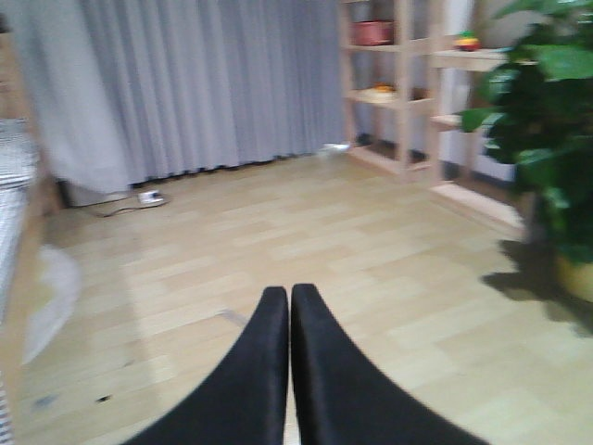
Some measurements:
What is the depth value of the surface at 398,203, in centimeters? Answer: 229.3 centimeters
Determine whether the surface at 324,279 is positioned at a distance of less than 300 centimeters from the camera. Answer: Yes
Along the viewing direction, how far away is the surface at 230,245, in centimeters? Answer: 202.7 centimeters
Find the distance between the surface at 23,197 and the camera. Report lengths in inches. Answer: 68.4 inches
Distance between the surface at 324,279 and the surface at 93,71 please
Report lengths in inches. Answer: 73.8 inches
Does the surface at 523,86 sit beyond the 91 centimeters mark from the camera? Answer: Yes
